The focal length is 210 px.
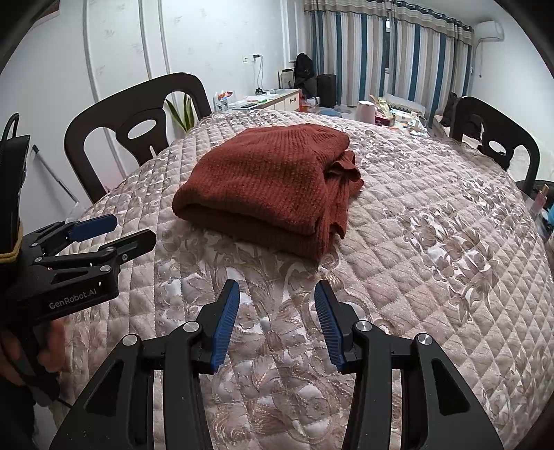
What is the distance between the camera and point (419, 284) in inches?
6.36

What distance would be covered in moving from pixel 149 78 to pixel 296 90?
83.55 inches

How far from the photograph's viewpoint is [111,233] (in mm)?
232

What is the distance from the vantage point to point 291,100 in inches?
96.64

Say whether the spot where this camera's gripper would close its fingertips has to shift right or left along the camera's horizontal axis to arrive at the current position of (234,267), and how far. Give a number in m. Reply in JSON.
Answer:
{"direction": "left", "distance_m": 0.039}

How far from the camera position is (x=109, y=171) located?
1.069m

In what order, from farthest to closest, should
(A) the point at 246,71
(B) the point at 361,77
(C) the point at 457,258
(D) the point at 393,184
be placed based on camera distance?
(B) the point at 361,77, (A) the point at 246,71, (D) the point at 393,184, (C) the point at 457,258

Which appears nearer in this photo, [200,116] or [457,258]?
[457,258]

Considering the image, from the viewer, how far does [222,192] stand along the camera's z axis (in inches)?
7.46

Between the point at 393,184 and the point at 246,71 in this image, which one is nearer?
the point at 393,184

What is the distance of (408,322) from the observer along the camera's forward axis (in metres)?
0.139

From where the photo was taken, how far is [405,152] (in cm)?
35.3

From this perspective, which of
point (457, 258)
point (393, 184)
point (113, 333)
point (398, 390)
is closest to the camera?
point (398, 390)

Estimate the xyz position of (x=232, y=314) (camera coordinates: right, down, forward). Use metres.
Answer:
(-0.022, 0.043, 0.102)

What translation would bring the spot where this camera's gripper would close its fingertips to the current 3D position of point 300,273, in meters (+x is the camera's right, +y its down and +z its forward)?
(0.021, 0.000, 0.053)

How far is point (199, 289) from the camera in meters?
0.175

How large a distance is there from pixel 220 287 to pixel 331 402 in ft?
0.422

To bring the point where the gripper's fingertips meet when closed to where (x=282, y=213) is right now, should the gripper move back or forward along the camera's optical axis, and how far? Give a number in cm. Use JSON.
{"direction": "forward", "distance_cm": 5.1}

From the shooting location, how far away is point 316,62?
3.088 metres

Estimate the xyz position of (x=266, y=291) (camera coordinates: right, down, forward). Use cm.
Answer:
(-0.8, 5.0, 17.1)

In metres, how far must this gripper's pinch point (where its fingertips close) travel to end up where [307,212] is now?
0.073

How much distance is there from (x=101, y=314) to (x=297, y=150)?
0.875 feet

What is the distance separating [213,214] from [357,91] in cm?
429.9

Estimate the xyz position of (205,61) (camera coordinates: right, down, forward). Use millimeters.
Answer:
(-641, -1566, 1416)

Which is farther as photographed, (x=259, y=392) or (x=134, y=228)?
(x=134, y=228)

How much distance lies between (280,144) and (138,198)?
0.232 meters

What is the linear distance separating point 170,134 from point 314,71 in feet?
9.852
